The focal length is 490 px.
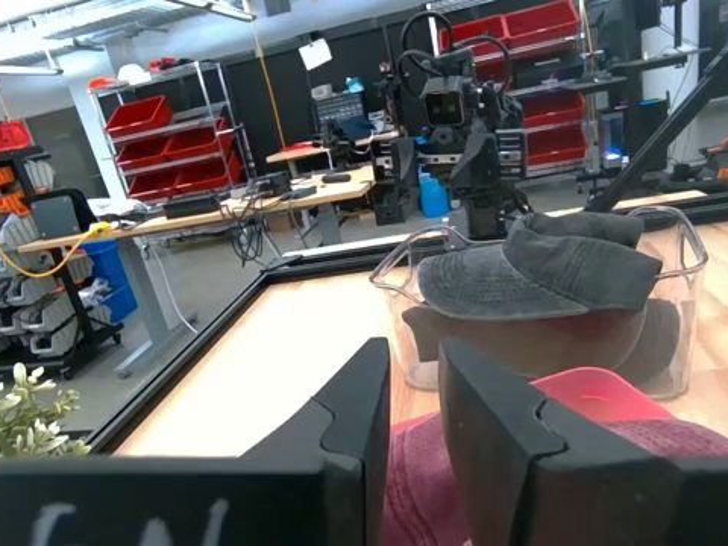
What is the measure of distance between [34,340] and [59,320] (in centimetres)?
20.8

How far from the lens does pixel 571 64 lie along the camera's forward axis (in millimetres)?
3555

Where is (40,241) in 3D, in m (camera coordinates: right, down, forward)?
(-1.643, -0.157, 2.498)

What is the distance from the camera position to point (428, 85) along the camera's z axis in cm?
56.6

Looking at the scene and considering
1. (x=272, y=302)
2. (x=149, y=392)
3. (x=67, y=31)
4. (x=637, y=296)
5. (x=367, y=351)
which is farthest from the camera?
(x=67, y=31)

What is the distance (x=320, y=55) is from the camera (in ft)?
14.659

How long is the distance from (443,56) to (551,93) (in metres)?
3.348

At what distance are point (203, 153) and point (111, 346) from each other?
212.3 cm

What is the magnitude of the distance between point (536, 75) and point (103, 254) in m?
3.326

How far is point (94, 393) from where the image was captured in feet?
8.826

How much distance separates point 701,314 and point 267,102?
4.594 metres

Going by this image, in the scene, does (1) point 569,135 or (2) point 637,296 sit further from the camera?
(1) point 569,135

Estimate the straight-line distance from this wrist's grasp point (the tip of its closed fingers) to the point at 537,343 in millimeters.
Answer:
303

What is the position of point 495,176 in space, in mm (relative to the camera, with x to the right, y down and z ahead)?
(149, -109, 556)

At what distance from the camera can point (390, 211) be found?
2339mm

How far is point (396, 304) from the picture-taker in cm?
43.9

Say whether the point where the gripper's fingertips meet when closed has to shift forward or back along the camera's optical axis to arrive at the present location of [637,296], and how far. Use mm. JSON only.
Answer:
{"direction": "forward", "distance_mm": 210}

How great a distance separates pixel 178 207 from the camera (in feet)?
7.938

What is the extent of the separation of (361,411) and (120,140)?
5.322m

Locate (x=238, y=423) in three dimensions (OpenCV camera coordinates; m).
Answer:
(-0.117, 0.141, 0.458)

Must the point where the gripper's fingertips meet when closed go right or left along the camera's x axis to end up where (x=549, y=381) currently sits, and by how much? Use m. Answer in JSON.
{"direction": "right", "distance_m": 0.106}

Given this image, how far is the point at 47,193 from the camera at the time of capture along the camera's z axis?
2489 mm

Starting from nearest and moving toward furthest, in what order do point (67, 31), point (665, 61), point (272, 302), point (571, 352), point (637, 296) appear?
point (637, 296) < point (571, 352) < point (272, 302) < point (665, 61) < point (67, 31)

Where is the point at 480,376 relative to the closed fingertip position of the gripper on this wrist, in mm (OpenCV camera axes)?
(8, -2, -26)

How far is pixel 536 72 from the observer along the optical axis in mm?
3620

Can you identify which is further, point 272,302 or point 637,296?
point 272,302

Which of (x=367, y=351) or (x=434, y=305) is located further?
(x=434, y=305)
